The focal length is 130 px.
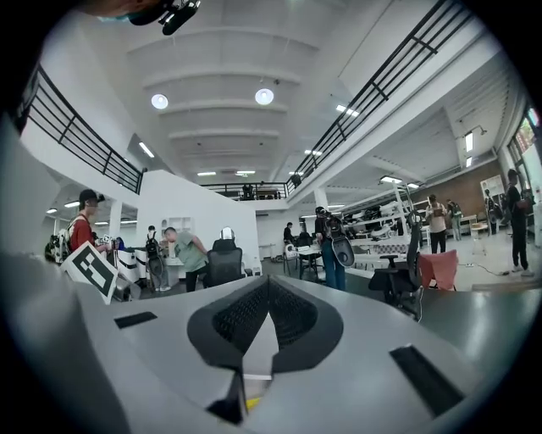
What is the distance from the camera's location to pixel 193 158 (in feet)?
19.724

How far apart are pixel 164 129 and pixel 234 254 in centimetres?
625.7

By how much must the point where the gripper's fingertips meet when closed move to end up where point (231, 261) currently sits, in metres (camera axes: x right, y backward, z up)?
(-0.562, -1.607, -0.605)

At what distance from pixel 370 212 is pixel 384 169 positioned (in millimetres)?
1701

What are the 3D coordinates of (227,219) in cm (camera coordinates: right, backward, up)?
(-128.2, -358.1, -13.9)

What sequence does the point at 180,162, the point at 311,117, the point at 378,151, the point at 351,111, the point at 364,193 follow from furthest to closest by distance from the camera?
the point at 180,162, the point at 364,193, the point at 311,117, the point at 351,111, the point at 378,151

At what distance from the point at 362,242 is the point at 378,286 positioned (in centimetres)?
164.9

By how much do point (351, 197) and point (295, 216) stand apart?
8.971 ft

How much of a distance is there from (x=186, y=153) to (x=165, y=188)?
349.1 centimetres

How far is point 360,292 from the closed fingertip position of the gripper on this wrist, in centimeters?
248.1

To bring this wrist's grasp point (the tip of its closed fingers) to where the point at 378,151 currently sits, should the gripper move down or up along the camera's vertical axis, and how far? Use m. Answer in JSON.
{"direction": "up", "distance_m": 1.184}

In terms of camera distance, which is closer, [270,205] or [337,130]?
[337,130]

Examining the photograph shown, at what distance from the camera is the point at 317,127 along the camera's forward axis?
15.491ft

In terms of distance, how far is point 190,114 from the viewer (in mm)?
3698

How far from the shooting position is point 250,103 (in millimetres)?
3843

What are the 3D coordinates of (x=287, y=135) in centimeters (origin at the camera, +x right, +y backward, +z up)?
(69.8, -510.1, 353.6)

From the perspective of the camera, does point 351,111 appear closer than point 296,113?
Yes

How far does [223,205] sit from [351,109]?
4126 mm

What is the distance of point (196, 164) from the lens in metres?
6.465

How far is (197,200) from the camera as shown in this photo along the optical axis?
3.428 m

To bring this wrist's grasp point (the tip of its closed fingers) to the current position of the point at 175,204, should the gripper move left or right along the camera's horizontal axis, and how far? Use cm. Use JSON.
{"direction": "left", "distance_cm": 279.6}

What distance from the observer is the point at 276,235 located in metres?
5.961

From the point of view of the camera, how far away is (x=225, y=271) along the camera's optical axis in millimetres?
1642

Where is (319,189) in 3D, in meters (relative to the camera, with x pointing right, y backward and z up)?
(1.327, -3.380, 0.712)

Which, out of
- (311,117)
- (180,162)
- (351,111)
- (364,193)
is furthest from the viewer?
(180,162)

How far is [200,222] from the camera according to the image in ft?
10.954

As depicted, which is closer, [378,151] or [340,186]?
[378,151]
